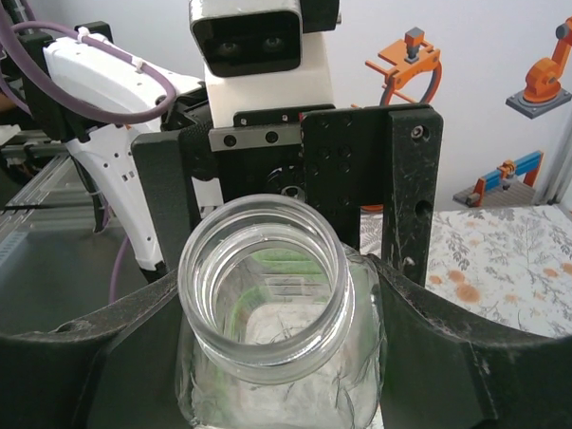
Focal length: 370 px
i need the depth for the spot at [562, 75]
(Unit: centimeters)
69.2 centimeters or so.

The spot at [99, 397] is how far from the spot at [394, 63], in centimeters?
I get 73.1 centimeters.

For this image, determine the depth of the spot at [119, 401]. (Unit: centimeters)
Looks like 7.1 centimeters.

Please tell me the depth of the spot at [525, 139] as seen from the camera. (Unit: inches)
About 30.6 inches from the camera.

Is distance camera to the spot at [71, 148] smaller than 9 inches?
no

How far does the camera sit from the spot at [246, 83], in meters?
That's 0.166 meters.

